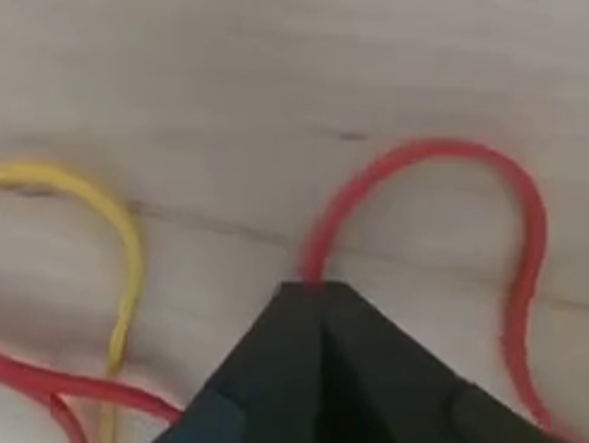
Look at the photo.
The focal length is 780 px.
1. Range to the point at column 361, row 266? In centimeters, please.
About 10.9cm.
2. Where along the depth axis is the point at column 402, row 111, counting from the camera? In centimeters, please.
About 10.2cm.
3. what's the real distance the point at column 570, row 270 to the point at column 402, row 111
In centimeters, please.
About 3.4cm.
4. How far does the point at column 570, row 270 lie from the point of view of this shot? In centimeters, please.
About 11.3cm.
5. What's the distance to the point at column 484, row 181 from the camera position? In centimeters, please.
About 10.7cm.
6. Now find how far the point at column 484, row 181 is from the point at column 561, row 398. In centimeters, please.
About 3.7cm.
